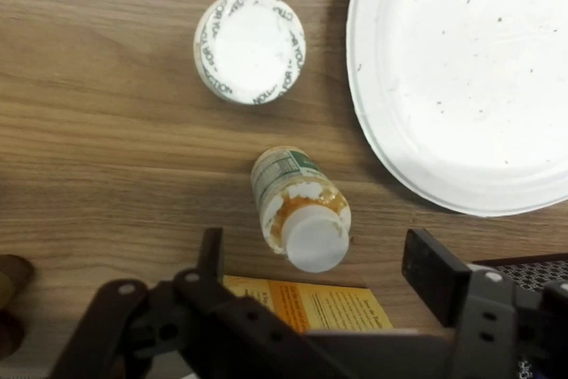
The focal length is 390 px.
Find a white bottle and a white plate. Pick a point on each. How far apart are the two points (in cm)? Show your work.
White bottle: at (301, 203), depth ≈ 16.4 cm
White plate: at (463, 66), depth ≈ 22.9 cm
Difference across the image ≈ 13.2 cm
Depth difference = 22.9 - 16.4 = 6.5 cm
Total distance = √(difference across the image² + depth difference²) = √(13.2² + 6.5²) = 14.7 cm
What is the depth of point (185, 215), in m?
0.251
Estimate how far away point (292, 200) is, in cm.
16.7
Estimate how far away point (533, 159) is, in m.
0.251
